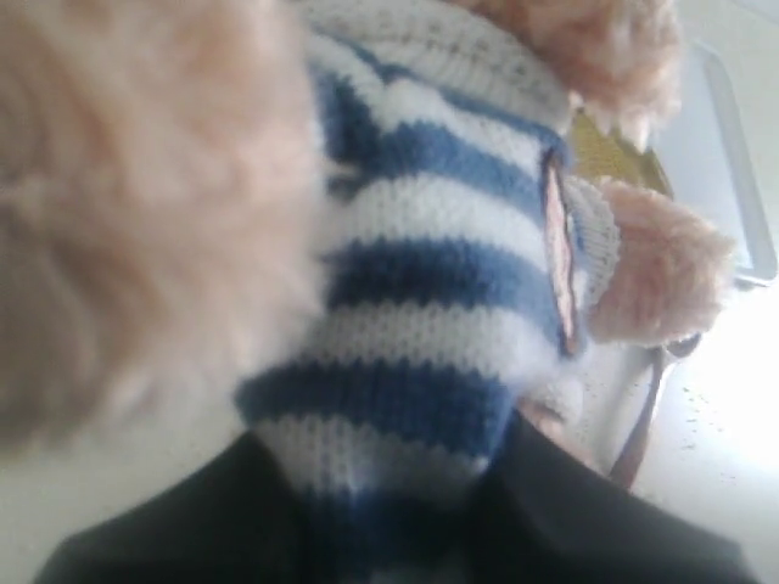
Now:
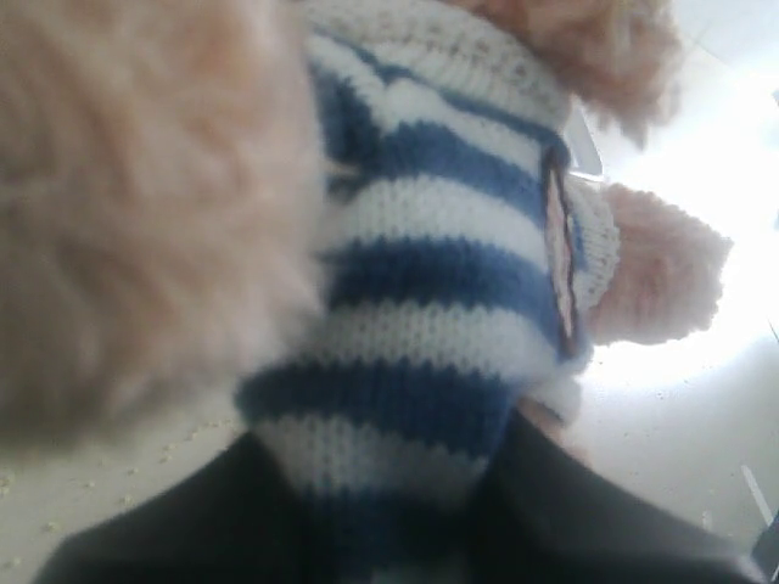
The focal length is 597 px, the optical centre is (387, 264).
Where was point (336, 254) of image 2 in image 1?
moved
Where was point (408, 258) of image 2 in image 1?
moved
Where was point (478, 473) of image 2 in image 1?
moved
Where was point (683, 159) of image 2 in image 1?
out of view
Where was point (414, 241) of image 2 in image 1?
moved
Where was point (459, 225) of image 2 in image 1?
moved
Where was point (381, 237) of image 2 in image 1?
moved
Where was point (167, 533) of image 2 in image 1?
on the gripper
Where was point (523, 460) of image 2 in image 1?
on the gripper
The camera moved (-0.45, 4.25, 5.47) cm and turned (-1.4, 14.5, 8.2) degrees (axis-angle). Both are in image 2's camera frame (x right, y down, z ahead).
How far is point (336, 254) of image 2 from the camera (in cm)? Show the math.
Same point in image 1: it moved, so can't triangulate
Estimated depth ≈ 8.2 cm
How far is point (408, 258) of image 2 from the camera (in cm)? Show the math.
Same point in image 1: it moved, so can't triangulate
Estimated depth ≈ 8.1 cm
